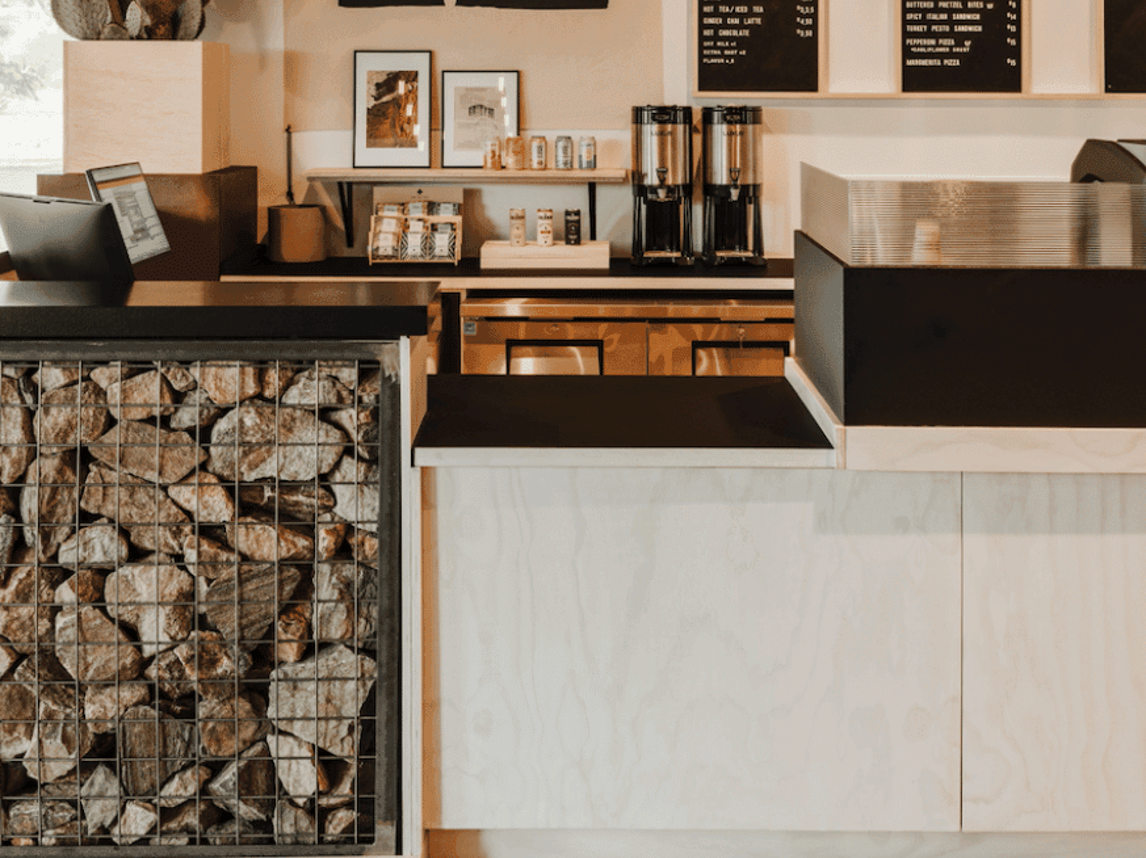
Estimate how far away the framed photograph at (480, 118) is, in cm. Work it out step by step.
Edge pixels: (478, 70), (478, 167)
Physical size ≈ 35.9 cm
Size in the image = 167 - 70 = 97 px
Focal length ≈ 1280 px
Distance from the camera = focal length · physical size / size in the image = 1280 · 35.9 / 97 = 473.7 cm
